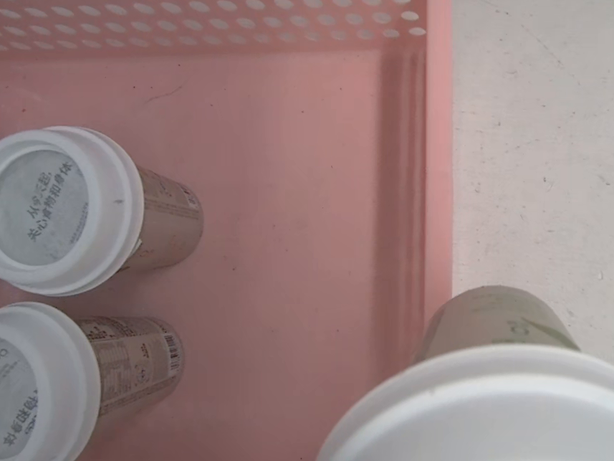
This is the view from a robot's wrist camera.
From this vantage point, how far off is the spot at <59, 348>?
Answer:
26.9cm.
Depth of the spot at <298, 133> minus depth of the spot at <384, 390>?
Answer:
23.5cm.
Based on this photo, what's the distance between the spot at <384, 390> and the spot at <3, 0>?
Answer:
32.4cm.
Determine whether the spot at <460, 250> is positioned farther from the camera than the spot at <3, 0>. Answer yes or no.
Answer:
No.
